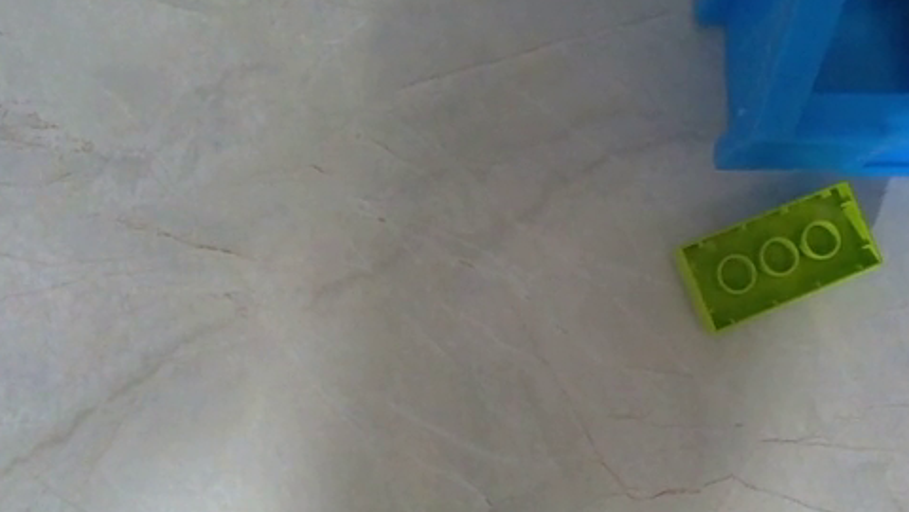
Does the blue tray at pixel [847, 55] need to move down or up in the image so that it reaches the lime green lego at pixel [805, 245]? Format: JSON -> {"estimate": "down"}
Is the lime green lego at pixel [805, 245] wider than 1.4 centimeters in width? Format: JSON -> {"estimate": true}
